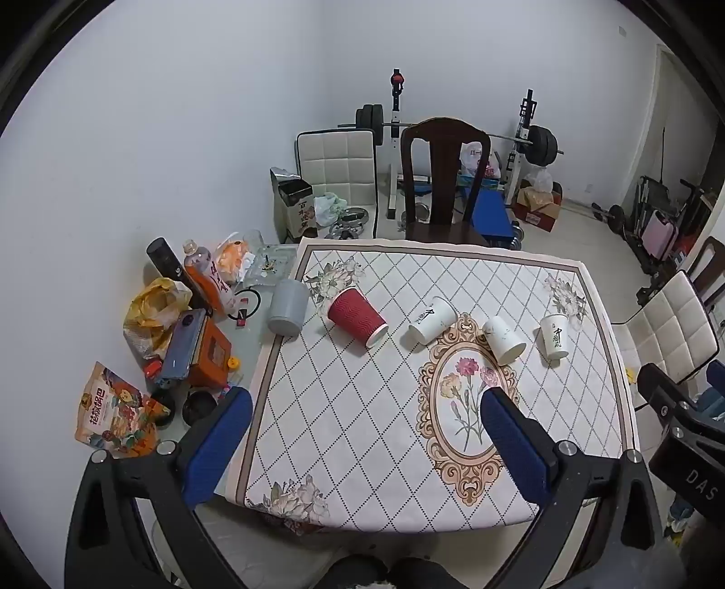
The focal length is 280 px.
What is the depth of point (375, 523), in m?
0.378
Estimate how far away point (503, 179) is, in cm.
205.1
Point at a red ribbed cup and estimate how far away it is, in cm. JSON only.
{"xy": [356, 317], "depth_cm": 56.2}
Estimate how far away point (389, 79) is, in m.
1.639
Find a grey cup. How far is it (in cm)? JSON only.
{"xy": [287, 307], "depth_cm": 58.7}
